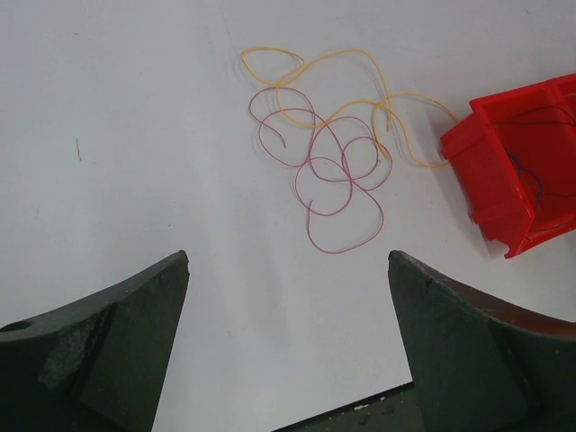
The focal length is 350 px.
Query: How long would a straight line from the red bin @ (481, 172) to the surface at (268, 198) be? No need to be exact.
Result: 25 cm.
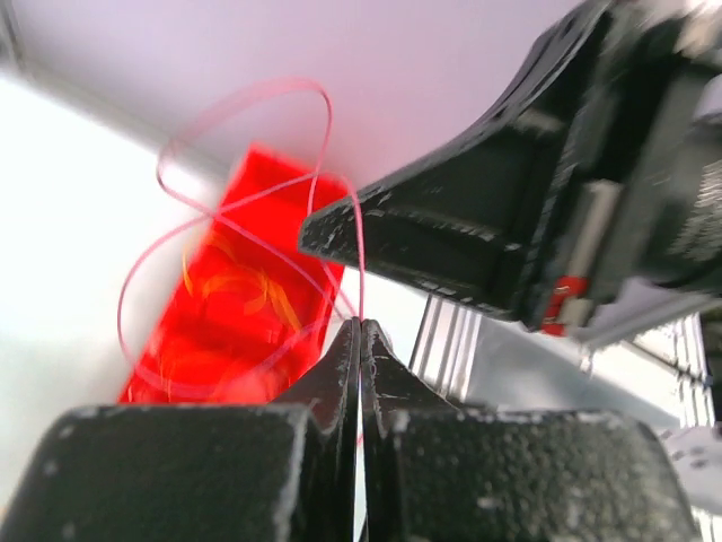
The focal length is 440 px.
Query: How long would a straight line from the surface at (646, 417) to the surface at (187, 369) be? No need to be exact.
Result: 74 cm.
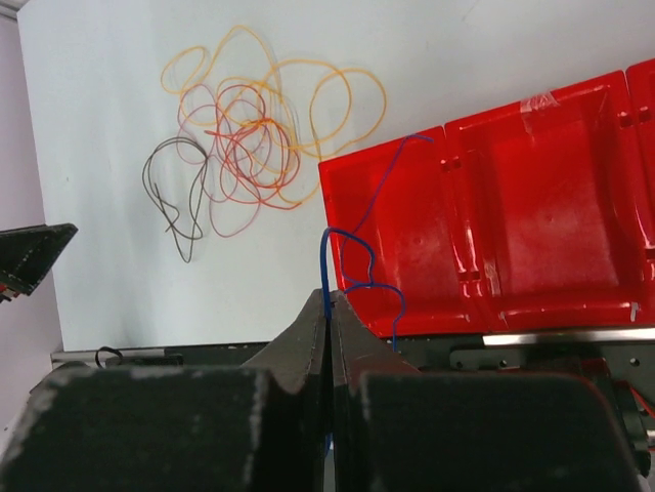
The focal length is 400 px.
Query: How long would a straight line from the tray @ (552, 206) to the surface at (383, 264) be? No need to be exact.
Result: 17 cm.
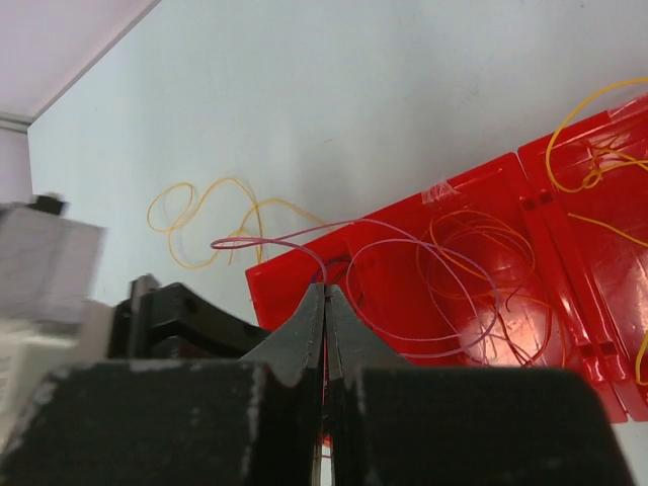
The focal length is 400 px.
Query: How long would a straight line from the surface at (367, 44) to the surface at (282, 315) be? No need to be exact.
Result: 28 cm.
